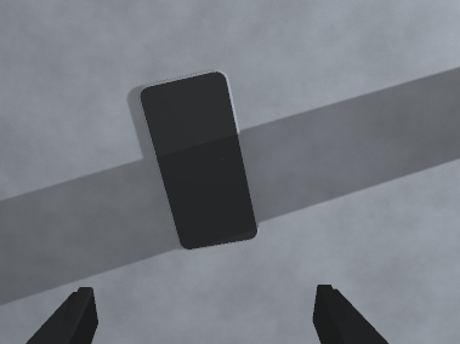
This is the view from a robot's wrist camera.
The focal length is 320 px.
Based on this wrist cam shot, is the surface at (410, 63) left of where the TCP is now?

no

How much reach is still needed along the approach axis to get level with the phone at (200, 159)?

6.1 inches

Lateral shift needed to align the end effector with the phone at (200, 159)?

0.1 inches to the left

